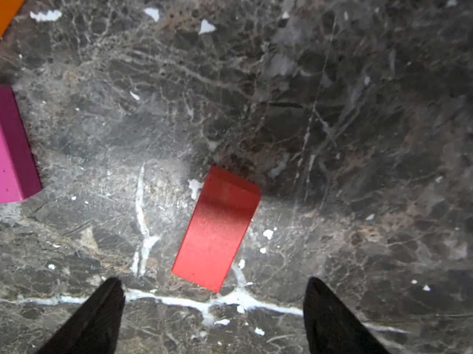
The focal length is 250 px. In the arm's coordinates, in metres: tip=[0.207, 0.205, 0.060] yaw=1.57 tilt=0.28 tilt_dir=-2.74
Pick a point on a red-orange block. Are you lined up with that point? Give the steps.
Red-orange block: at (230, 198)
Spot straight below the gripper: (220, 234)
Gap right in the picture ≈ 0.005 m
Gap up in the picture ≈ 0.020 m
Picture right, in the arm's axes = (cos(yaw), sin(yaw)) = (cos(1.57), sin(1.57)) = (0.001, 1.000)
Picture up, in the arm's axes = (-sin(yaw), cos(yaw)) = (-1.000, 0.001)
Move = gap right × picture right + gap up × picture up = 0.005 × (0.001, 1.000) + 0.020 × (-1.000, 0.001) = (-0.020, 0.005) m
Goal = tip + move = (0.207, 0.205) + (-0.020, 0.005) = (0.187, 0.210) m
Distance to move = √((-0.020)² + 0.005²) = 0.021 m
Lined up (within 0.02 m)? 0.021 ≥ 0.02, so no
